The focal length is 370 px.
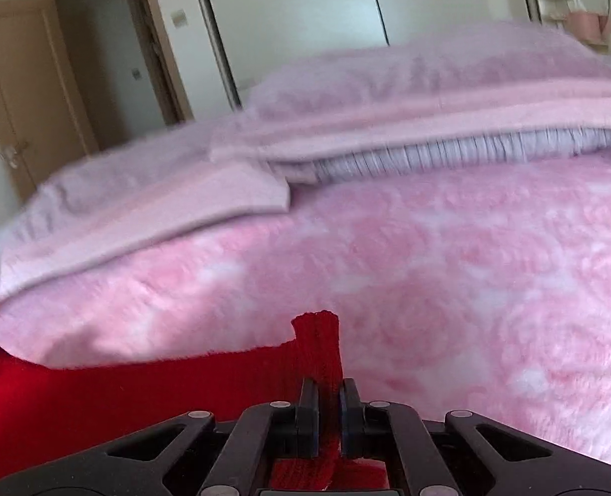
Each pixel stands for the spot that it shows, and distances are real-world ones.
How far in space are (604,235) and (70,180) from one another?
3.300ft

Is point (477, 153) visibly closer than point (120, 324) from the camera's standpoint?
No

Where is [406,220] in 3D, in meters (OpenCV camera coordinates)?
(0.127, -0.036, 0.465)

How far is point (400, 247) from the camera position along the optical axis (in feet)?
1.348

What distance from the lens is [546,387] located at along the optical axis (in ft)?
0.619

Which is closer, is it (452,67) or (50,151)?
(452,67)

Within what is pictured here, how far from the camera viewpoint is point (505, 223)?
1.288 feet

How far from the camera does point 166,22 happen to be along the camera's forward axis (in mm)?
1815

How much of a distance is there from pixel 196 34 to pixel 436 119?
6.092 feet

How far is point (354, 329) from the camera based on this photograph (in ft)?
1.020

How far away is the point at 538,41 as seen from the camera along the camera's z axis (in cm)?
50.4

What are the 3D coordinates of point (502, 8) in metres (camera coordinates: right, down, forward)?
(0.989, -1.316, 1.486)

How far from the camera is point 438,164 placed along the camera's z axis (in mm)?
593

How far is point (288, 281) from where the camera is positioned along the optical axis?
424 mm

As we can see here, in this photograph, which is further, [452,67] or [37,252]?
[37,252]

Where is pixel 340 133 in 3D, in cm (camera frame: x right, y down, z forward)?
(5.3, -18.2, 57.6)

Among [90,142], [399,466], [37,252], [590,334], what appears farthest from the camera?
[90,142]

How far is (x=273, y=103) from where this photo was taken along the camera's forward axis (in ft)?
2.029

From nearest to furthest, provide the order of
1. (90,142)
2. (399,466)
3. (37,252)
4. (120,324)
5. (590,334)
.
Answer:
(399,466) < (590,334) < (120,324) < (37,252) < (90,142)

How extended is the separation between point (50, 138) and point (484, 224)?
228.0 centimetres

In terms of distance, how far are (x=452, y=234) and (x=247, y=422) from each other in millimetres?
372

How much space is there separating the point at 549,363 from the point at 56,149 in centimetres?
239.7

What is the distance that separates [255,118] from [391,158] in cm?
23.8
